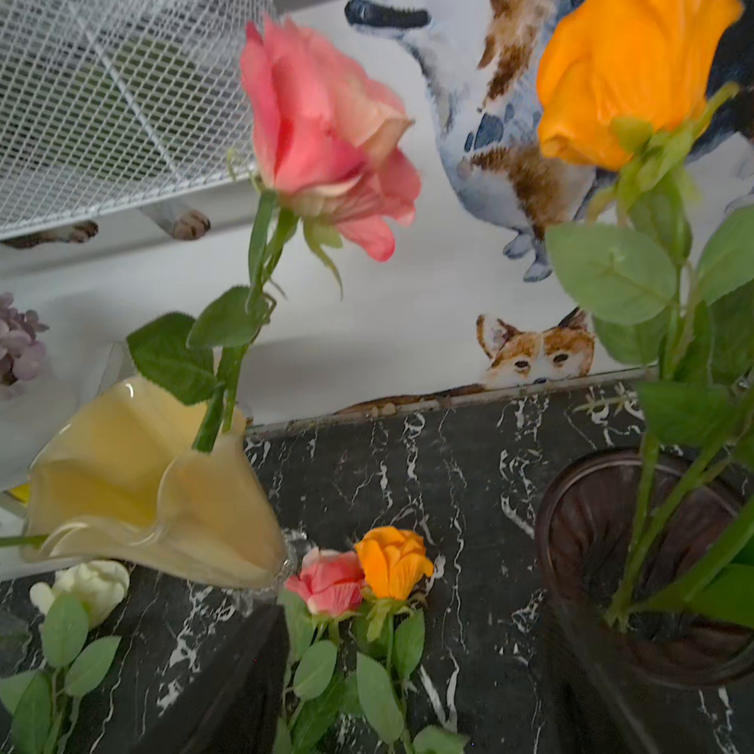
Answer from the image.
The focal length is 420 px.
Operator: With fake shallow focus locked on the nearest part of the scene, which of the orange rose at (390, 551) or the orange tulip at (629, 53) would look crisper?
Robot: the orange tulip
Operator: Seen from the wrist camera, should the robot steer its gripper left or right to approach the orange tulip at (629, 53)?
Robot: right
Operator: To help a person at the camera spot the orange rose at (390, 551), should I tell them it's right or left of the leaf at (172, 365)?
Robot: right
Operator: Scanning the photo from right to left, which object comes up first: the orange rose at (390, 551) or the leaf at (172, 365)?
Robot: the orange rose
Operator: Which way does the orange tulip at (629, 53) travel if it's shoved outward, away from the photo's middle, left or right?
Robot: right
